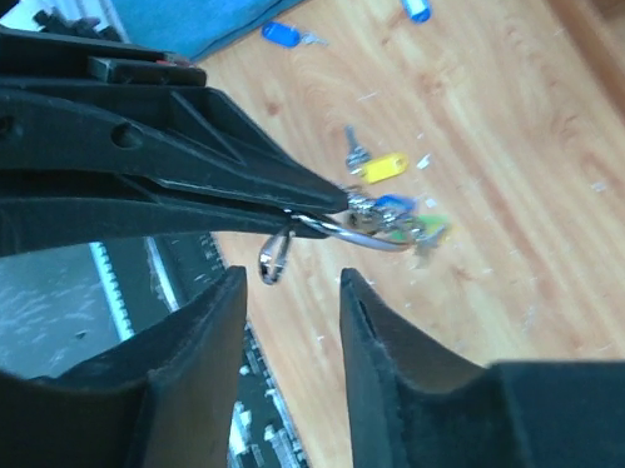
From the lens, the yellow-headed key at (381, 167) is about 48.7 centimetres away.
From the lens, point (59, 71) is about 16.7 centimetres away.
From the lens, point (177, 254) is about 51.6 centimetres away.
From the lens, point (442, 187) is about 47.5 centimetres away.
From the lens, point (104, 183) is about 16.0 centimetres away.
